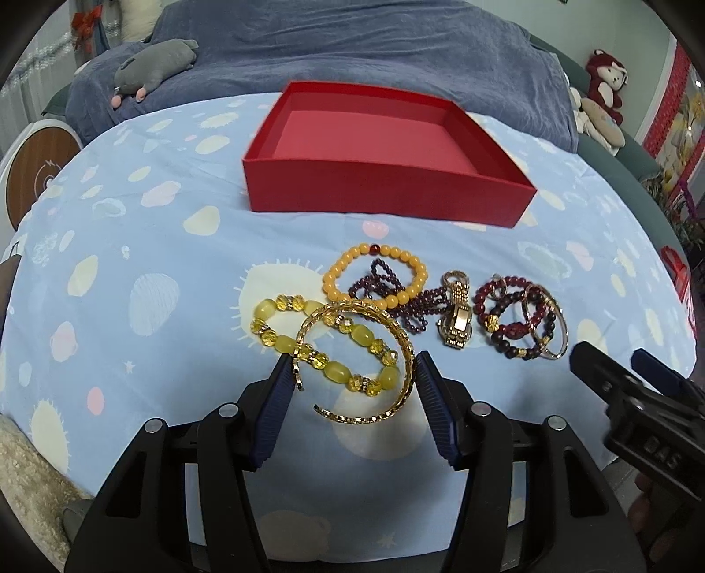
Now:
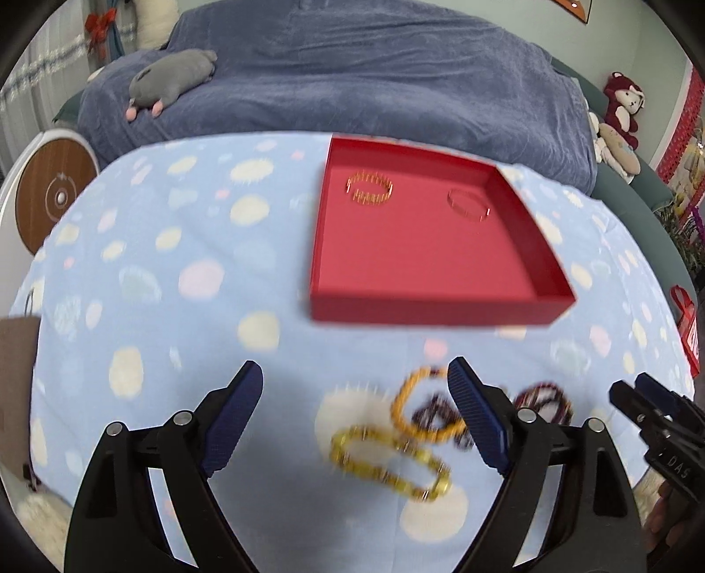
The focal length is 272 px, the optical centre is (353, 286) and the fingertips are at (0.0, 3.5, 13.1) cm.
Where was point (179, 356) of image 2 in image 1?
[129, 250]
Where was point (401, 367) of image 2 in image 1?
[338, 242]
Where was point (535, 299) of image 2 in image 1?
[481, 177]
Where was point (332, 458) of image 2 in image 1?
[253, 331]
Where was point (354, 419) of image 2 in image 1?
[281, 291]
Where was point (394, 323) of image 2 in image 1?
[333, 211]
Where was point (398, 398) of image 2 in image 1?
[332, 269]
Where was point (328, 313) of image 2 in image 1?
[265, 197]
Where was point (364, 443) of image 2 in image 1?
[290, 315]
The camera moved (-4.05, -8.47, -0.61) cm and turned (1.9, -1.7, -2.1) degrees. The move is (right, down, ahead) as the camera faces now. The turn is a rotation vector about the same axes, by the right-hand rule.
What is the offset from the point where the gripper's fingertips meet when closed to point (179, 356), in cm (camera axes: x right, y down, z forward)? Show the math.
Same point in image 1: (129, 250)
Lens distortion: too large to triangulate
Depth ≈ 17.8 cm
Right of the camera ≈ -13.7 cm
Down from the camera ≈ 5.5 cm
From the fingertips = (right, down, depth) − fingertips = (-13.7, 5.5, 17.8) − (0.0, 3.5, 13.1) = (-13.7, 2.0, 4.7) cm
If I closed now, would that point be between the fingertips? no
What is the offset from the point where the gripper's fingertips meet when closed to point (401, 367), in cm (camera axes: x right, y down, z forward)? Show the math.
Same point in image 1: (338, 242)
Lens distortion: small
With the camera's turn undone = (338, 242) rotated by (-1.9, 1.7, 2.1) degrees = (348, 251)
Disparity in y = 251 − 367 = -116 px
Pixels from centre = 251 − 286 = -35 px
Depth = (focal length × move down − pixels from centre × move ahead) ÷ disparity = (272 × (-8.47) − (-35) × (-0.61)) ÷ (-116) = (-2303.84 − 21.35) ÷ (-116) = -2325.19 ÷ (-116) = 20.0 cm
Right of the camera ≈ 3.7 cm
Down from the camera ≈ 6.2 cm
From the fingertips = (right, down, depth) − fingertips = (3.7, 6.2, 20.0) − (0.0, 3.5, 13.1) = (3.7, 2.7, 6.9) cm
If I closed now, would that point be between the fingertips? no
